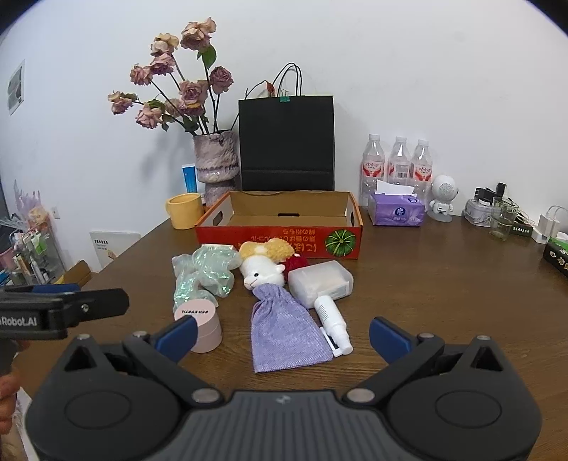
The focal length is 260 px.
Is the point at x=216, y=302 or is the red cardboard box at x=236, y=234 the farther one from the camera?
The red cardboard box at x=236, y=234, I'd say.
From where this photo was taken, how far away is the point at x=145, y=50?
66.0 centimetres.
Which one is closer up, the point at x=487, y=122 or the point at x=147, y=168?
The point at x=487, y=122 is in front.
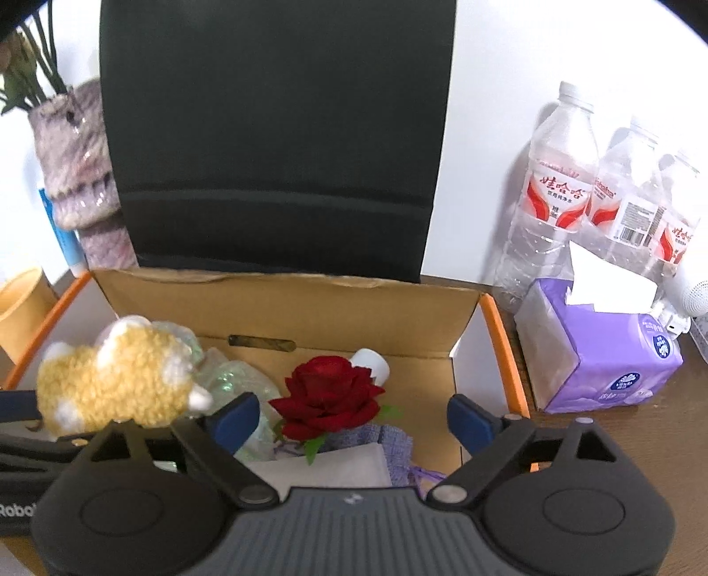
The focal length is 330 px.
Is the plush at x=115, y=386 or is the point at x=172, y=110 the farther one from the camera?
The point at x=172, y=110, I'd say.
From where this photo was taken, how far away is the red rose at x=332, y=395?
15.9 centimetres.
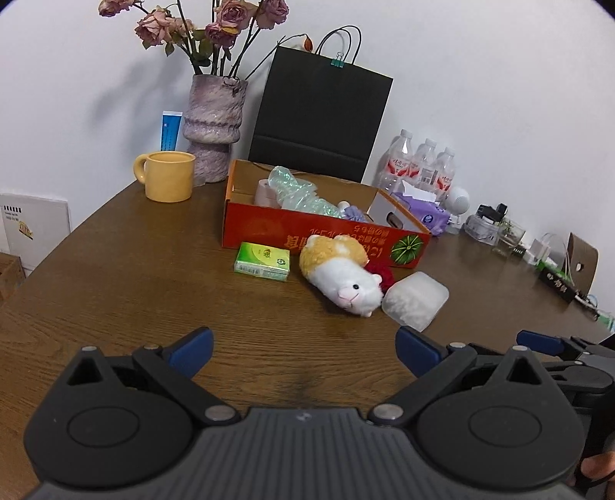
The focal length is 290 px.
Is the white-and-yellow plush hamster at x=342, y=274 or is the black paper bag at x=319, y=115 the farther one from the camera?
The black paper bag, I'd say.
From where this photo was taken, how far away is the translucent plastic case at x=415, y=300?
32.6 centimetres.
